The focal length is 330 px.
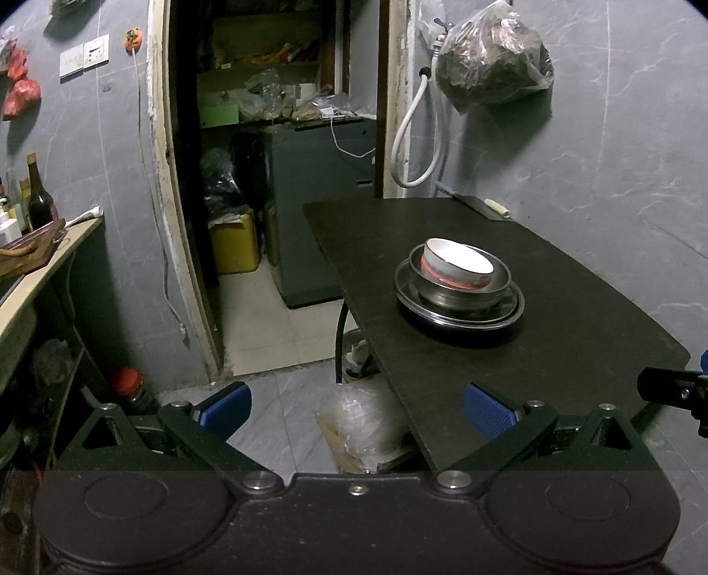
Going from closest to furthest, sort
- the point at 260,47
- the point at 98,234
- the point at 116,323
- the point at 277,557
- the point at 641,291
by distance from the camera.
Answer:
the point at 277,557 → the point at 641,291 → the point at 98,234 → the point at 116,323 → the point at 260,47

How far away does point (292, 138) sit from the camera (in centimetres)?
119.3

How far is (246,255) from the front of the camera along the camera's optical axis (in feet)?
6.156

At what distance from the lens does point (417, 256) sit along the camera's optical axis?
39.8cm

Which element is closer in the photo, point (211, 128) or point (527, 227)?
point (527, 227)

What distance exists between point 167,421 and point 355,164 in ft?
4.619

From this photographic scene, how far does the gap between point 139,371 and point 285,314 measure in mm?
801

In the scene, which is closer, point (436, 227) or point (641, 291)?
point (641, 291)

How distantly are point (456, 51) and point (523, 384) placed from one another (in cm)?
66.3

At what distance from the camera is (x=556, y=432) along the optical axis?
8.2cm

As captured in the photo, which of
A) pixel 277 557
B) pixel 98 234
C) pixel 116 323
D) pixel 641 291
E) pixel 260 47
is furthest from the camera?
pixel 260 47

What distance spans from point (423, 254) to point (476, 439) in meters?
0.215

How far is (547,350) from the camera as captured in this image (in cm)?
34.1

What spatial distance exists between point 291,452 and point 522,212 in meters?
0.993

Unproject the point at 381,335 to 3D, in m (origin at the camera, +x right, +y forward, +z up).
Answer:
(0.024, 0.361, -0.037)

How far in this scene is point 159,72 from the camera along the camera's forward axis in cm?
61.8

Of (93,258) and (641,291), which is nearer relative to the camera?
(641,291)

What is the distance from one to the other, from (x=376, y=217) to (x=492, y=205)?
32.5 centimetres

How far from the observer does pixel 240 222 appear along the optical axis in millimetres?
1739

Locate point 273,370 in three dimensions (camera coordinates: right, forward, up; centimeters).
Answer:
(-35.8, 132.3, -28.5)

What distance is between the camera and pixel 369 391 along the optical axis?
761 millimetres

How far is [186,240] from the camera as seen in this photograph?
0.957 m

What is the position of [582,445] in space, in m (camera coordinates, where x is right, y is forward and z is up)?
(0.055, 0.062, -0.036)
